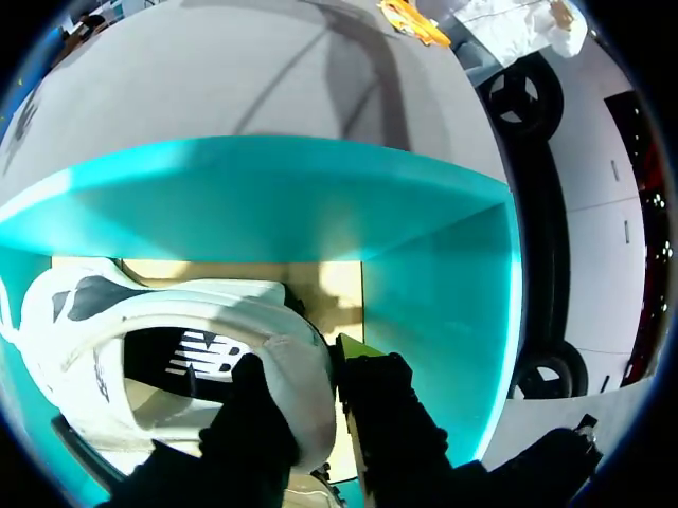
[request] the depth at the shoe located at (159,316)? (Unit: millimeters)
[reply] 73
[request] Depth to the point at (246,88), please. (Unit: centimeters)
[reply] 17.7
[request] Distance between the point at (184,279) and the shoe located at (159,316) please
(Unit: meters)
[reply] 0.087
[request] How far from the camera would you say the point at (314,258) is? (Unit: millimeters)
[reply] 157
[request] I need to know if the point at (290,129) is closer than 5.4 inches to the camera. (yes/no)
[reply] no
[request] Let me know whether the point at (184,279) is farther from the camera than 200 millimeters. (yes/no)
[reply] no
